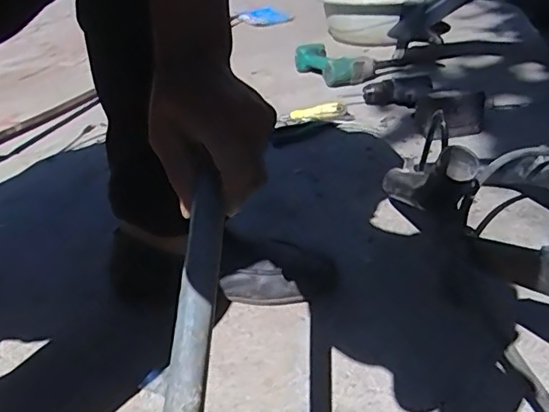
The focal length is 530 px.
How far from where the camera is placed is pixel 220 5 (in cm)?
41.7

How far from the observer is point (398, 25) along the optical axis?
1.305 m

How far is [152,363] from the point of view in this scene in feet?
1.731

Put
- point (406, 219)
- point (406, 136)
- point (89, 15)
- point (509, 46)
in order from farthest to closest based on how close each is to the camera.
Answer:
point (509, 46), point (406, 136), point (406, 219), point (89, 15)

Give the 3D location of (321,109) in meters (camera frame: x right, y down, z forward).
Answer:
(0.091, -0.189, 1.048)

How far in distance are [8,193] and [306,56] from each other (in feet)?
2.485

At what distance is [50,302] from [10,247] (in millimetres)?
177

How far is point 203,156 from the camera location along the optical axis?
0.363 meters

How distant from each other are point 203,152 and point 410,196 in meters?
0.303

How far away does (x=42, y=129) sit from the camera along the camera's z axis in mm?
1053

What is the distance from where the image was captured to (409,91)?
1.044 metres

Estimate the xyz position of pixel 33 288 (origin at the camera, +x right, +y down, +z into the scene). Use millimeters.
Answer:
(-291, 100, 644)

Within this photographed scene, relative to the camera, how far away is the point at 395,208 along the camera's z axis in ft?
2.444

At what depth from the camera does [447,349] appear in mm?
505

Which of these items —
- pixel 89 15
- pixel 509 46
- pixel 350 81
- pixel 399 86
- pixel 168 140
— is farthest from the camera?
pixel 509 46

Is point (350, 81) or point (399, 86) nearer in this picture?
point (399, 86)

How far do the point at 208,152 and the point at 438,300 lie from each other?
0.320 m

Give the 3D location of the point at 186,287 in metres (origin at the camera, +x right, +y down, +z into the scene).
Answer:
(-0.050, 0.046, 0.300)

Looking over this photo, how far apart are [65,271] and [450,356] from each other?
46.5 centimetres

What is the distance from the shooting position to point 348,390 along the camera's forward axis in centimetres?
48.6

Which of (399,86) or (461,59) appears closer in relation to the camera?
(399,86)

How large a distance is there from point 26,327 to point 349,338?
35.0 centimetres

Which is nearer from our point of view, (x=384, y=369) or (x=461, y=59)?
(x=384, y=369)
